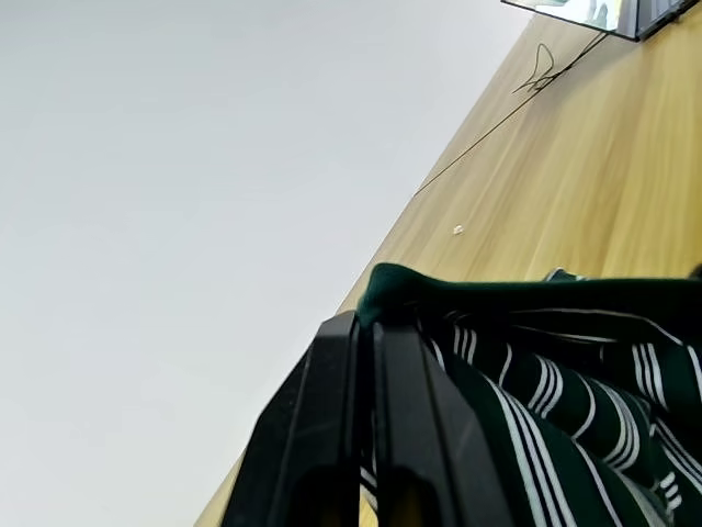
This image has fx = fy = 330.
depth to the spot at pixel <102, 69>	0.640 meters
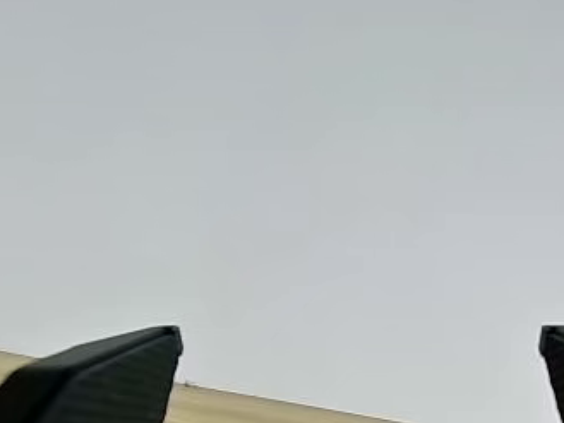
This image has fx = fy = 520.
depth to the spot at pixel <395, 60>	0.613 meters
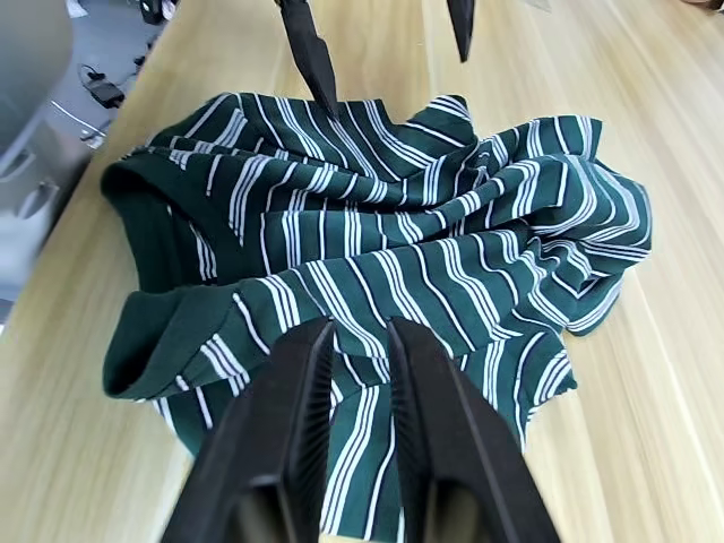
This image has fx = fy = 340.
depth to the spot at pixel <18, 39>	0.132 meters
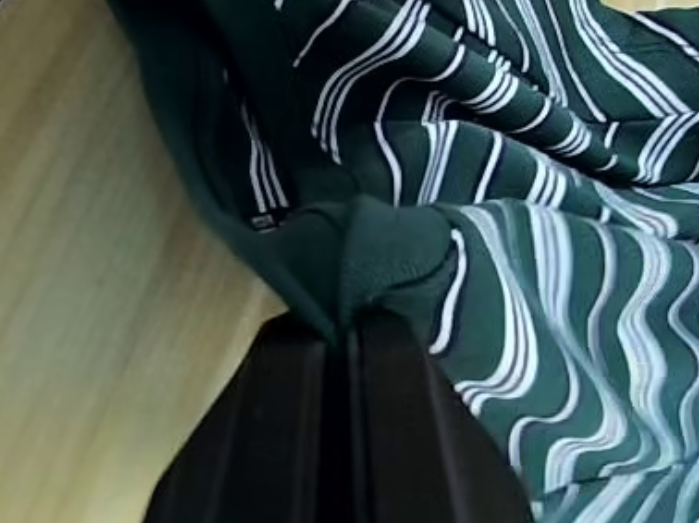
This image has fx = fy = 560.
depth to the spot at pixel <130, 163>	0.159 meters
